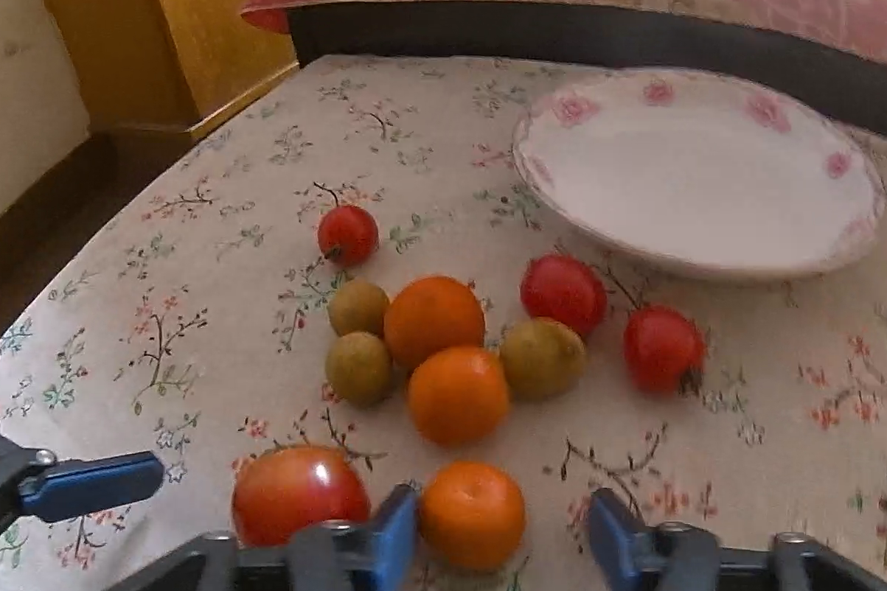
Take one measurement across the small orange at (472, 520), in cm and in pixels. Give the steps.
Real span ~ 3.3 cm
Edge pixels: (472, 461), (472, 572)
Span in pixels = 572 - 461 = 111 px
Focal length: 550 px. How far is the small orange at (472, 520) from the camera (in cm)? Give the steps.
Distance from the camera = focal length * real span / span in pixels = 550 * 3.3 / 111 = 16.4 cm
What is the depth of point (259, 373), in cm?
21.6
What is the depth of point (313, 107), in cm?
36.6
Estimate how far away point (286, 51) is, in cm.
79.4
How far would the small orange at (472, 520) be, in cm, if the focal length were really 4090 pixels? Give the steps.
Distance from the camera = focal length * real span / span in pixels = 4090 * 3.3 / 111 = 121.6 cm
